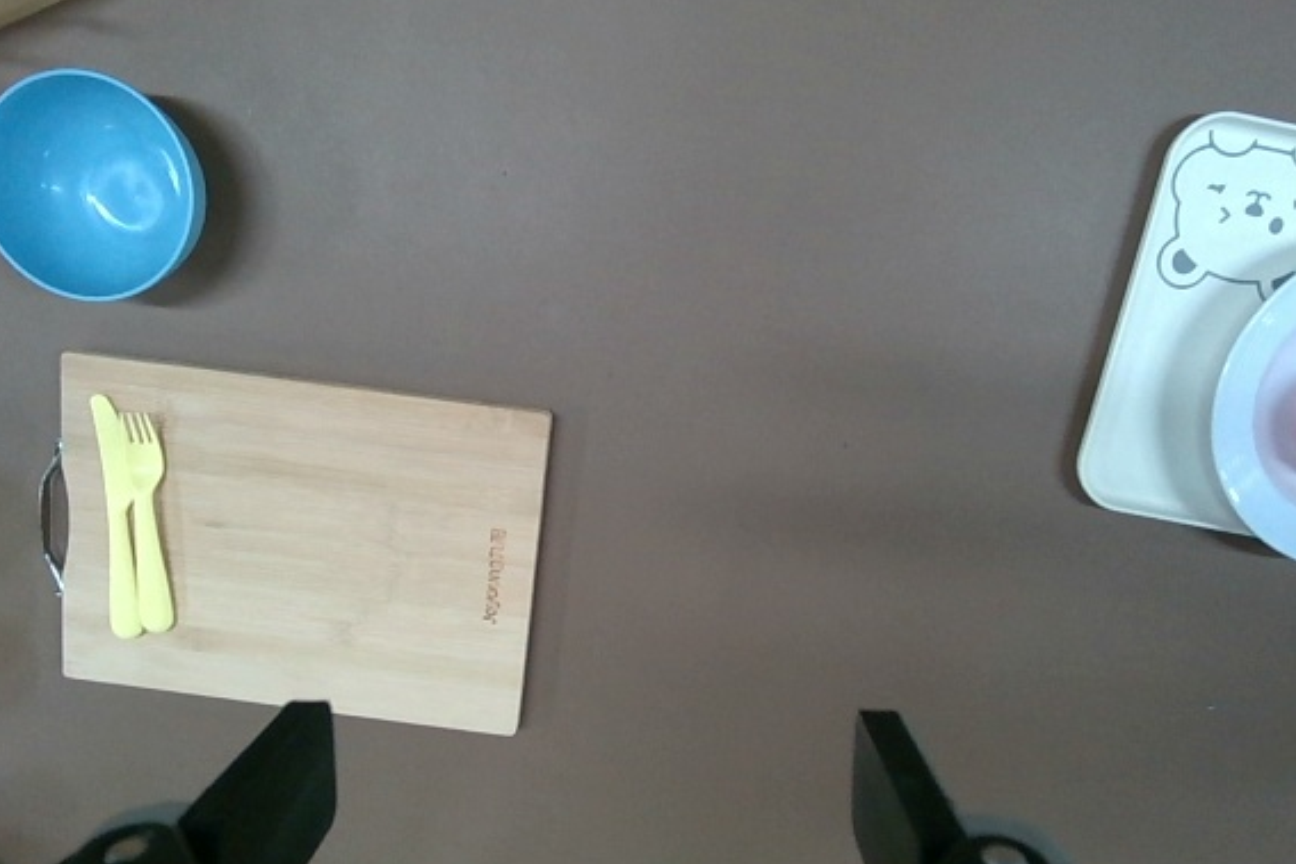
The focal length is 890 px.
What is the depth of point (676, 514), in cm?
61.7
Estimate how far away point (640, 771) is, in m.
0.656
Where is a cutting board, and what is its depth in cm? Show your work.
Position in the image: (352, 530)
Endpoints: (70, 515), (534, 574)
Apparent size = √((534 − 70)² + (574 − 515)²) = 468 px
True size ≈ 32.6 cm
Depth = focal length × true size ÷ apparent size = 890 × 32.6 ÷ 468 = 62.0 cm
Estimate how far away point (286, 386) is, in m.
0.588
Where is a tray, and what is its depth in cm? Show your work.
Position in the image: (1260, 197)
Endpoints: (1174, 520), (1289, 124)
Apparent size = √((1289 − 1174)² + (520 − 124)²) = 412 px
True size ≈ 26.7 cm
Depth = focal length × true size ÷ apparent size = 890 × 26.7 ÷ 412 = 57.7 cm
